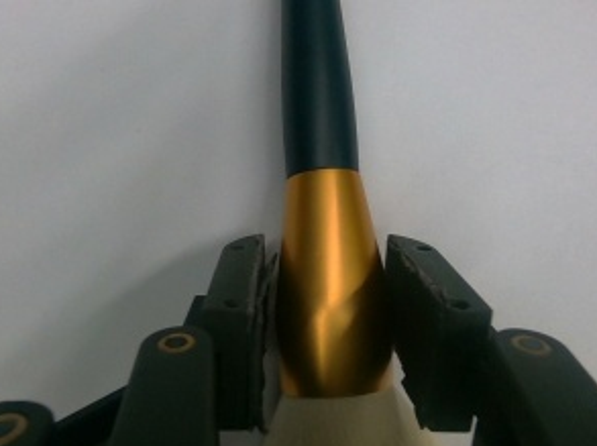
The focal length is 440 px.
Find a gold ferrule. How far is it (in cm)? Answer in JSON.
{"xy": [331, 304], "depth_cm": 8.0}
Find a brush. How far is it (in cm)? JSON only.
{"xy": [345, 440], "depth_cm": 7.1}
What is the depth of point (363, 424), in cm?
7.3
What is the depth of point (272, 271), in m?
0.095
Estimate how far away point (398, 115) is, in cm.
11.9
